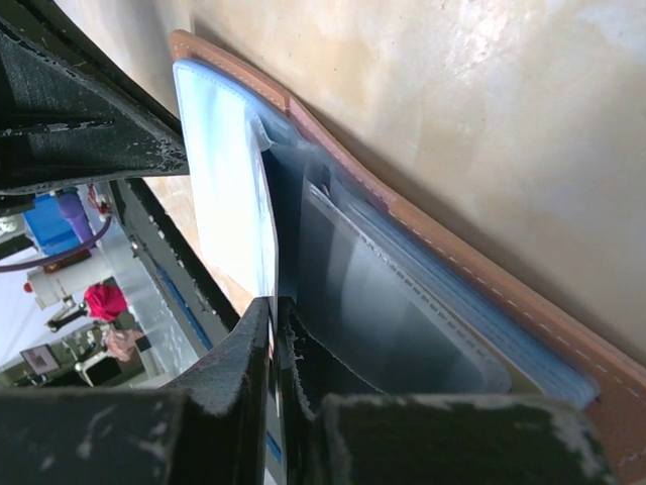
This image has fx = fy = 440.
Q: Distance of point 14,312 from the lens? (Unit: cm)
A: Point 14,312 sits 347.8 cm from the camera.
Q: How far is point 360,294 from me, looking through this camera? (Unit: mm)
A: From the viewpoint of this photo, point 360,294 is 107 mm away.
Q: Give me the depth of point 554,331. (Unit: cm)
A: The range from the camera to point 554,331 is 7.3 cm.
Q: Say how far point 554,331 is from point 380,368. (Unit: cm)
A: Straight-line distance, point 554,331 to point 380,368: 4.8 cm.
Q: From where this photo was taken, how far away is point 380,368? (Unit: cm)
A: Along the camera's viewing axis, point 380,368 is 11.1 cm out.
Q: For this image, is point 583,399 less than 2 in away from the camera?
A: No.
